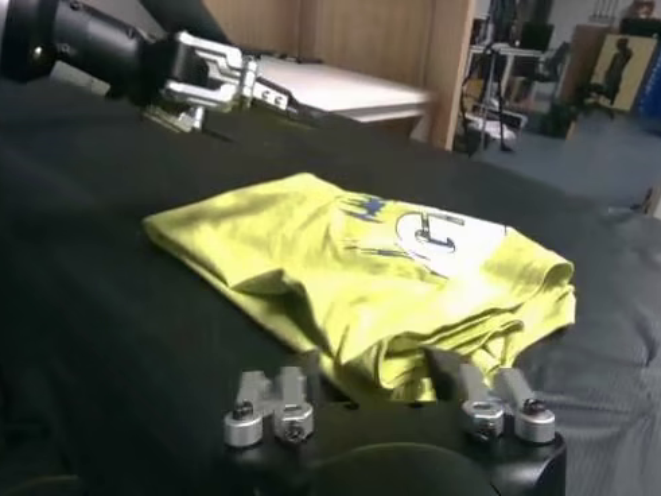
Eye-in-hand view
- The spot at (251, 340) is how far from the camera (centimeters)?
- About 27.7 cm
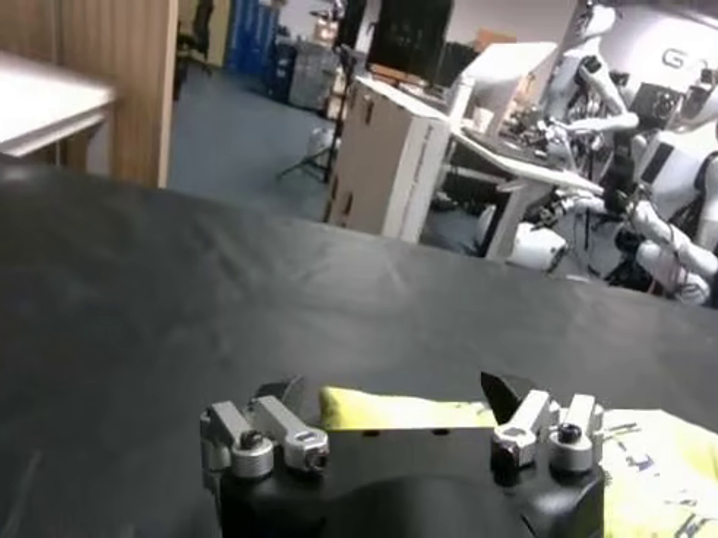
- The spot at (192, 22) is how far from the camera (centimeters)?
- About 649.9 cm
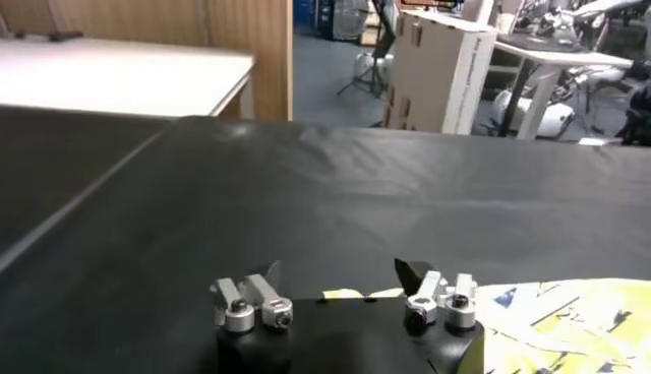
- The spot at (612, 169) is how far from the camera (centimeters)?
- About 46.8 cm
